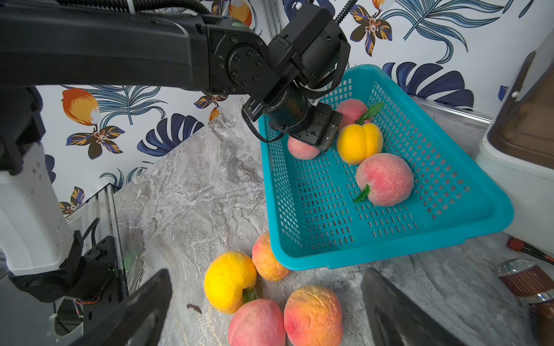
If a perception system reported the orange-pink peach at (301, 150)'s side relative to the gripper in the camera view without error, which side would it report, right or left? Answer in JSON. -> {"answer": "right"}
If a grasp were aimed at the exact centre of this view, on which side of the pink peach at (383, 172) would the gripper close, right or left? Answer in JSON. -> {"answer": "left"}
Scanning the photo bottom row first and moving up, which gets encountered earlier, the orange-pink peach at (301, 150) or the orange-yellow peach at (272, 270)? Answer in JSON. -> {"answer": "the orange-yellow peach"}
Say someone nudges the pink peach at (383, 172) straight away from the middle of the picture. Would it slide right or left? Answer in JSON. -> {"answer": "right"}
